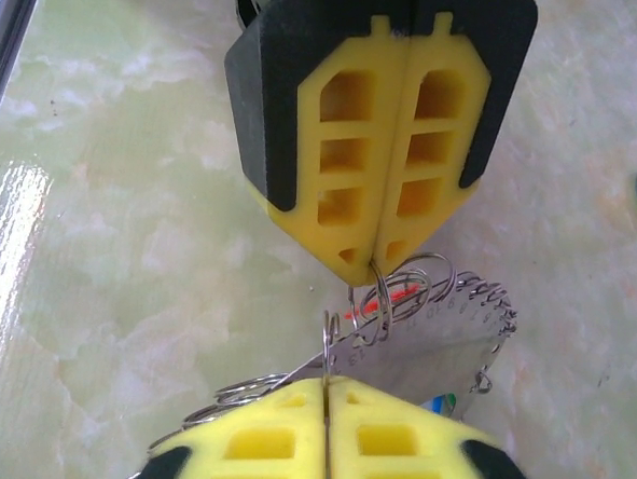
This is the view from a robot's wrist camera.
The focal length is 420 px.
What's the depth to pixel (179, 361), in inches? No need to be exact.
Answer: Roughly 7 in.
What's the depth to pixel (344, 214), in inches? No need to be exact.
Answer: Roughly 4 in.
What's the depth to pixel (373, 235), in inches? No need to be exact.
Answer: Roughly 4 in.
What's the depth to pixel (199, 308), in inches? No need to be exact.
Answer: Roughly 7 in.
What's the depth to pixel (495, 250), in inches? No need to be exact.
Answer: Roughly 10 in.
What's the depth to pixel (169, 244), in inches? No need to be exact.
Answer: Roughly 7 in.
